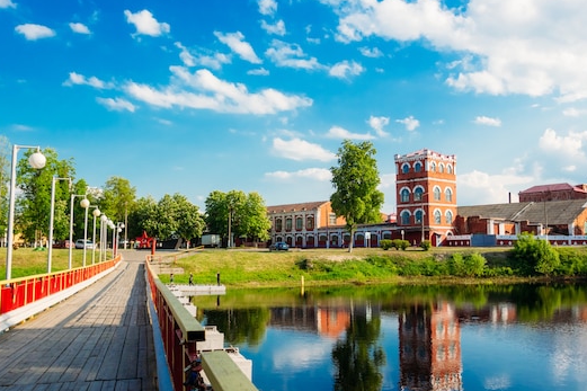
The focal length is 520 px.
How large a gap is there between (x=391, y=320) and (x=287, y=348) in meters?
10.0

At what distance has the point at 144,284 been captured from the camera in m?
32.7

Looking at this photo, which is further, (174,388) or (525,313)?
(525,313)

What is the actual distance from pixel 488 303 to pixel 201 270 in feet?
93.4

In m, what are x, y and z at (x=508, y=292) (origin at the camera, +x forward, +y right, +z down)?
(49.58, 20.56, 9.25)

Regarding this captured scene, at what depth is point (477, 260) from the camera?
59594 millimetres

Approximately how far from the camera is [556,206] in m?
78.3

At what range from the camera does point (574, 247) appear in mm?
63759

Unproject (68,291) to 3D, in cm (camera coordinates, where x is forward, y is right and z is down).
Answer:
(2393, -1019, 433)

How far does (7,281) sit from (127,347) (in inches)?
195

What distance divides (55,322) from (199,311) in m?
19.8

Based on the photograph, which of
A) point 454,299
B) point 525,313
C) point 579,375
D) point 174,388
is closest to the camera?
point 174,388

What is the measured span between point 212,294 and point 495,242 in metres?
40.6

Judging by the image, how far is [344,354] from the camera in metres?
23.8

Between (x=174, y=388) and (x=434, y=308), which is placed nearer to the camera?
(x=174, y=388)

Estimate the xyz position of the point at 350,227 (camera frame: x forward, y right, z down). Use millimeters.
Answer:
(66339, 7334, 4017)

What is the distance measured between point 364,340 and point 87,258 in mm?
45777

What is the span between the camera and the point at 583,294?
47.5 m

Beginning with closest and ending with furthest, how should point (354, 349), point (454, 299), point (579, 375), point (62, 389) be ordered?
point (62, 389), point (579, 375), point (354, 349), point (454, 299)

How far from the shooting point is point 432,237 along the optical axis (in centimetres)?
7207

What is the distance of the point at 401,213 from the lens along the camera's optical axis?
75513 millimetres

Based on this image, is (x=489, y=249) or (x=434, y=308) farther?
(x=489, y=249)

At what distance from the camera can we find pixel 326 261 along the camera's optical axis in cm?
5914
